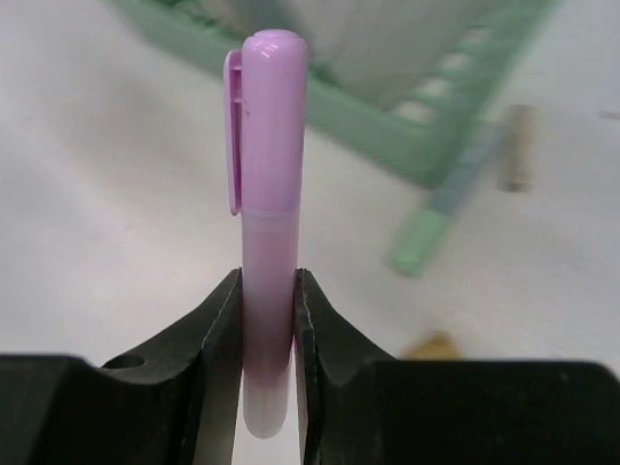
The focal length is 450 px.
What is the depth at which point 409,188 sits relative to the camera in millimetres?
324

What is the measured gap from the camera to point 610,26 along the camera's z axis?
0.308 metres

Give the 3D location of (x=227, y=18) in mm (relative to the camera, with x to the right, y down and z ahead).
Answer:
(-54, -139, 287)

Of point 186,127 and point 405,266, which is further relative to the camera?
point 186,127

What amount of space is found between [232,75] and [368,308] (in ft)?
0.779

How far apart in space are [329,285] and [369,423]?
0.294 metres

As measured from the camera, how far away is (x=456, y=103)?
1.047 feet

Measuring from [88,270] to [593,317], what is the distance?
38.8 cm

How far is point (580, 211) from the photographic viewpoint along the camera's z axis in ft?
0.944

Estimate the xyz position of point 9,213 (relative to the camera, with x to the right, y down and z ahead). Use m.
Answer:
(-0.308, -0.019, 0.443)

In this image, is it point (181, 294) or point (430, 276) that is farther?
point (181, 294)

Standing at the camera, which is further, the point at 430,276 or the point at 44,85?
the point at 44,85

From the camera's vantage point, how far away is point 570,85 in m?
0.307

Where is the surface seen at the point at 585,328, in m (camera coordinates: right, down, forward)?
(0.164, 0.057, 0.272)

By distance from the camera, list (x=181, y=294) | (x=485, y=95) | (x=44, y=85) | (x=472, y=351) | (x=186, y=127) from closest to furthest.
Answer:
(x=472, y=351)
(x=485, y=95)
(x=181, y=294)
(x=186, y=127)
(x=44, y=85)

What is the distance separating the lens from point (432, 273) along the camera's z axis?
306 mm

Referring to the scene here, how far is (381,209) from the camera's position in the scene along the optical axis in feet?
1.072

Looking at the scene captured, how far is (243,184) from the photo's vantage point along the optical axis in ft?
0.357

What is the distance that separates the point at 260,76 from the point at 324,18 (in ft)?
0.554

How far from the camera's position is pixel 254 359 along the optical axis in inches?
5.17

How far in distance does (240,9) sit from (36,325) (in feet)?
1.080

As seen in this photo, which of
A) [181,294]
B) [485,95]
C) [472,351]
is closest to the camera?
[472,351]

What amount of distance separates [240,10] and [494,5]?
0.603ft
